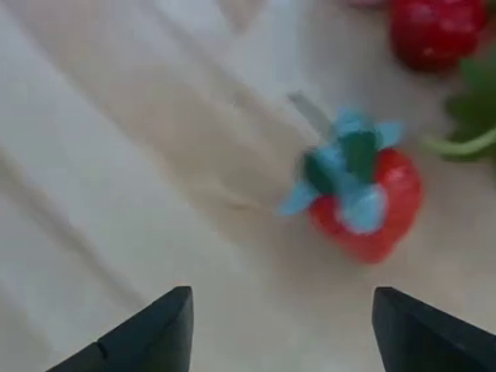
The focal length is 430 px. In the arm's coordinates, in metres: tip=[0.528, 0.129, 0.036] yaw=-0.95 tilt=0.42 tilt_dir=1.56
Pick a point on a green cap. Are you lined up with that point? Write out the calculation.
Green cap: pixel (359, 154)
Where the gripper would land: (320, 279)
Error right in the picture ≈ 0.014 m
Error up in the picture ≈ 0.039 m
Picture right, in the arm's axes = (cos(yaw), sin(yaw)) = (cos(-0.95), sin(-0.95)) = (0.582, -0.813)
Picture up, in the arm's axes = (-sin(yaw), cos(yaw)) = (0.813, 0.582)
Move = error right × picture right + error up × picture up = 0.014 × (0.582, -0.813) + 0.039 × (0.813, 0.582) = (0.040, 0.011) m
Target = tip + move = (0.528, 0.129) + (0.040, 0.011) = (0.568, 0.140) m
Distance to move = √(0.040² + 0.011²) = 0.041 m
Lined up (within 0.02 m)? 0.041 ≥ 0.02, so no
